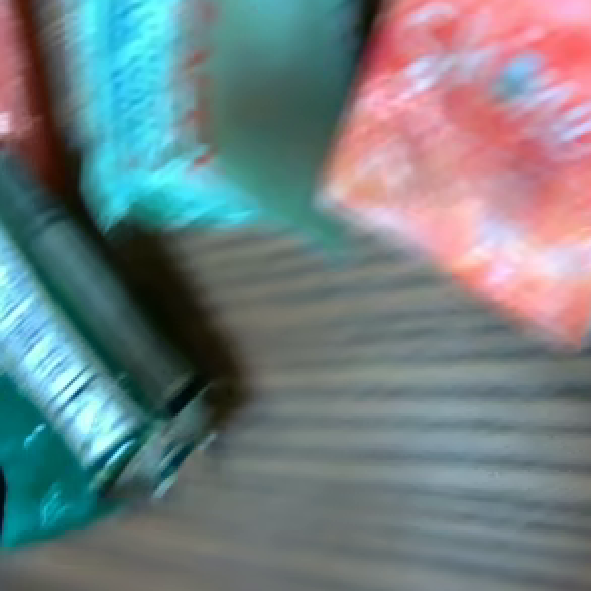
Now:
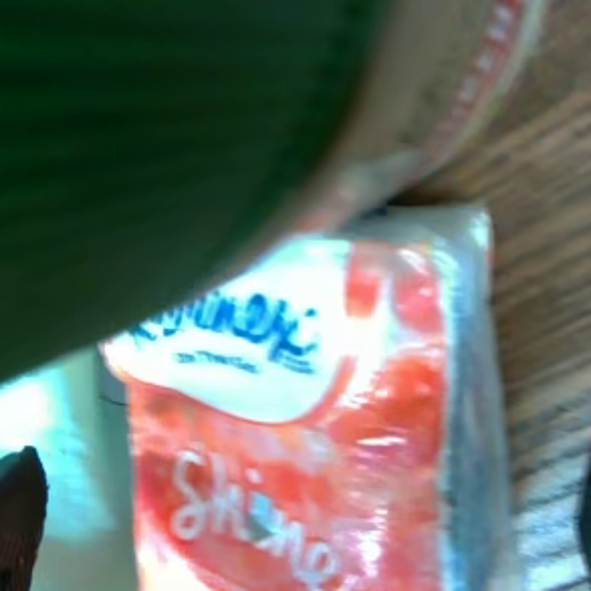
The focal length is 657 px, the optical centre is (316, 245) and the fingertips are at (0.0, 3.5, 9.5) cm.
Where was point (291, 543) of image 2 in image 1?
[549, 101]
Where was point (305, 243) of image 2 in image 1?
out of view
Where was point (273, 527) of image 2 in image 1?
[530, 86]
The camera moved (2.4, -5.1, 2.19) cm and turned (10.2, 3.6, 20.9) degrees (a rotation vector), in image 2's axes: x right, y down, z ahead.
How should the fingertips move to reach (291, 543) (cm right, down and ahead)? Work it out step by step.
Match in image 1: (549, 101)
Lens distortion: small
Corrected for the turn = (549, 101) rotated by (-10.2, -3.6, -20.9) degrees = (455, 157)
Disparity in y = 157 - 543 = -386 px
Pixels from centre = 157 - 245 = -88 px
Depth = (focal length · move down - pixels from centre · move ahead) / disparity = (657 · (-5.1) - (-88) · 2.19) / (-386) = (-3350.7 - (-192.72)) / (-386) = -3157.98 / (-386) = 8.2 cm
Right of the camera = (x - centre x) · depth / focal length = (291 - 316) · 8.2 / 657 = -0.3 cm
Down from the camera = (y - centre y) · depth / focal length = (543 - 245) · 8.2 / 657 = 3.7 cm
From the fingertips = (right, down, depth) - fingertips = (-0.3, 3.7, 8.2) - (0.0, 3.5, 9.5) = (-0.3, 0.2, -1.3) cm
Would closing now pinch that exact spot? yes
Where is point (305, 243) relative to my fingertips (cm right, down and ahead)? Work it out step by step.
Match in image 1: out of view, so can't triangulate
Estimated depth ≈ 8.0 cm
Right of the camera = (x - centre x) · depth / focal length = (305 - 316) · 8.0 / 657 = -0.1 cm
Down from the camera = (y - centre y) · depth / focal length = (243 - 245) · 8.0 / 657 = 0.0 cm
From the fingertips = (right, down, depth) - fingertips = (-0.1, 0.0, 8.0) - (0.0, 3.5, 9.5) = (-0.1, -3.5, -1.5) cm
Would closing now pinch that exact spot? no
